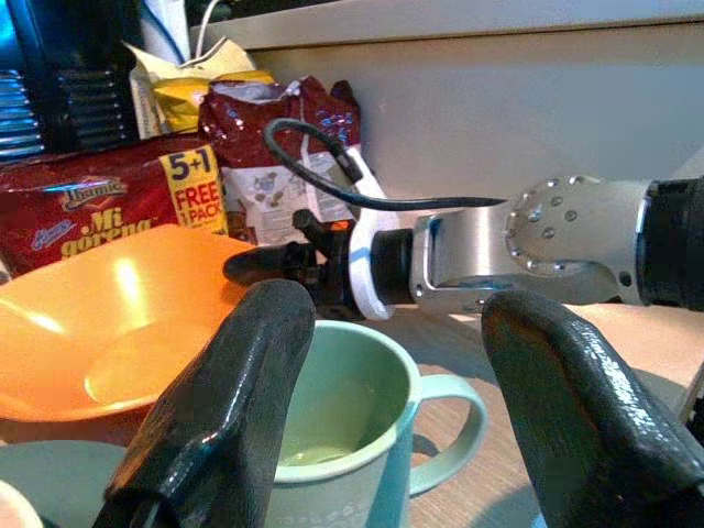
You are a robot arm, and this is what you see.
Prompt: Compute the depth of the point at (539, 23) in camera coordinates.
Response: The scene depth at the point at (539, 23) is 12.3 inches.

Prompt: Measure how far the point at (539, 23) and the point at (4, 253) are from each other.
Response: Between the point at (539, 23) and the point at (4, 253), the distance is 16.9 inches.

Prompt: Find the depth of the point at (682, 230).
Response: The distance between the lens and the point at (682, 230) is 7.0 inches.

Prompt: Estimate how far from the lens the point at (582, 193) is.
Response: The range from the camera to the point at (582, 193) is 8.2 inches.

